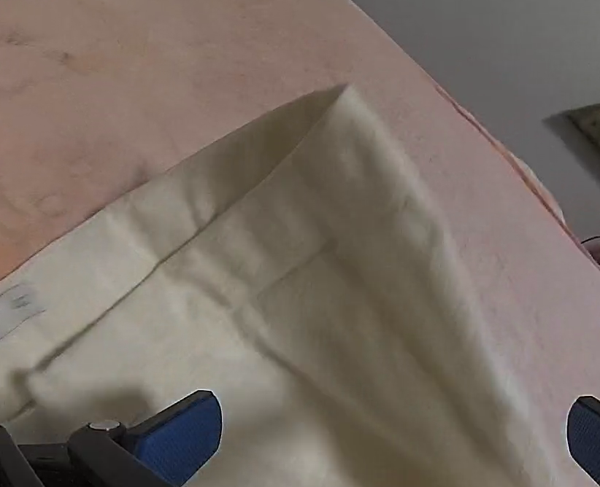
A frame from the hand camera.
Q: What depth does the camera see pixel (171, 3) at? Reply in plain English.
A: 39.0 cm or so.
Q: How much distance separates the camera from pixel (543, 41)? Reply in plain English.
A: About 120.1 cm.
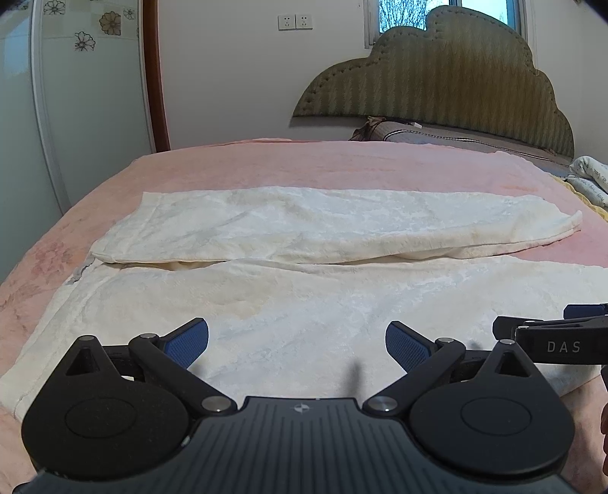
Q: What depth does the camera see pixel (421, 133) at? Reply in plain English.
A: 110.0 cm or so.
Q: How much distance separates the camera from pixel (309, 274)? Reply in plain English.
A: About 27.0 cm.
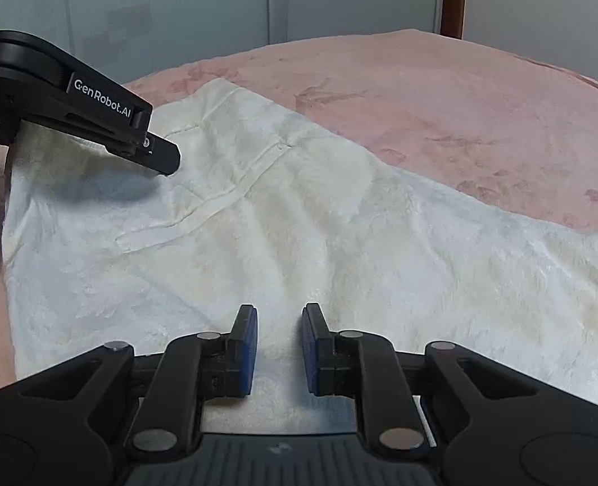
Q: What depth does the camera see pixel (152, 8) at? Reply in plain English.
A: 76.4 cm or so.
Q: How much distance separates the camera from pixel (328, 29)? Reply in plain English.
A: About 113.1 cm.
